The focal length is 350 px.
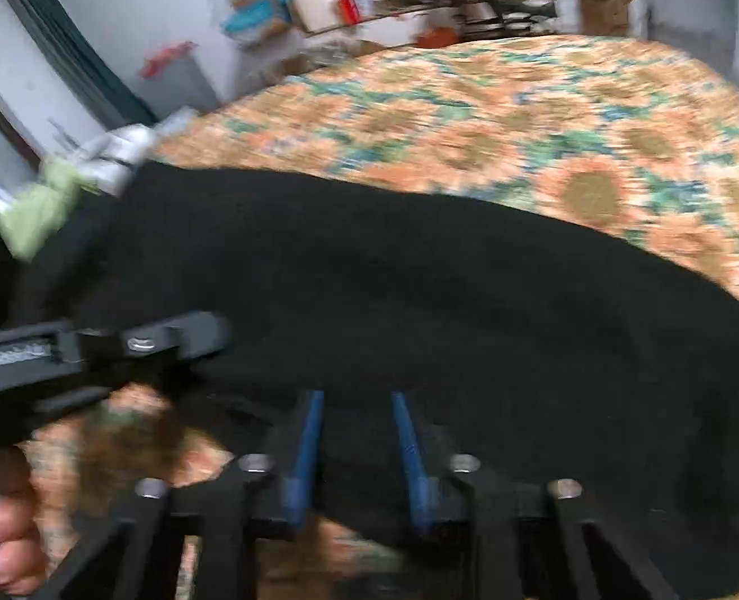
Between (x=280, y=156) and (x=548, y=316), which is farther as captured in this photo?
(x=280, y=156)

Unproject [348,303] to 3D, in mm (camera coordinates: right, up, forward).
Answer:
(-8, -1, 141)

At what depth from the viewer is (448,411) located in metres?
0.114

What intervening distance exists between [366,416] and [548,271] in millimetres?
89

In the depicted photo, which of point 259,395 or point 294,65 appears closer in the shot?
point 259,395

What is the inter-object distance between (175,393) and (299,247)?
98 millimetres

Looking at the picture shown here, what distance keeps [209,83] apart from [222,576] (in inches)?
106.05

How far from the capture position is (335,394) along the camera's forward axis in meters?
0.126

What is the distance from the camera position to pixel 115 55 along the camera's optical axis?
1.458 m

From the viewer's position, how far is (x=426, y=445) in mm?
80

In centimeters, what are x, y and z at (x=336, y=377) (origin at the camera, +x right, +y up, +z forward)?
(-1.2, -2.9, 12.8)

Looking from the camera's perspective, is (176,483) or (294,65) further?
(294,65)

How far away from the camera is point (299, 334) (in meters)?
0.141

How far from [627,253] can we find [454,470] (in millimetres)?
116

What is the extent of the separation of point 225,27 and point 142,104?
97.1cm

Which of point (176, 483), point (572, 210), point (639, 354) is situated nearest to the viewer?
point (639, 354)

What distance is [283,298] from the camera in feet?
0.492

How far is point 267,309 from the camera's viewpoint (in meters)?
0.150

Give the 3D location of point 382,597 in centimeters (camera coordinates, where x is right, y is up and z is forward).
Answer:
(0.6, -10.5, 8.9)

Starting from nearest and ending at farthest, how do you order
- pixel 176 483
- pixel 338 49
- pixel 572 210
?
1. pixel 176 483
2. pixel 572 210
3. pixel 338 49

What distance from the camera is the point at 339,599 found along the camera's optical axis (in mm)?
91

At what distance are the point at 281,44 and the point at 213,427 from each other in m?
2.003

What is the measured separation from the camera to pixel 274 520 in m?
0.056
